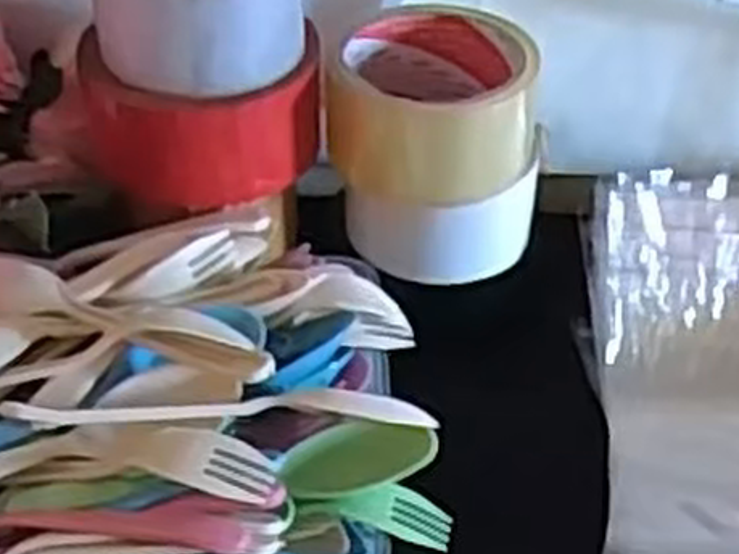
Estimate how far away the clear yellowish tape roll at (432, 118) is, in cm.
58.5
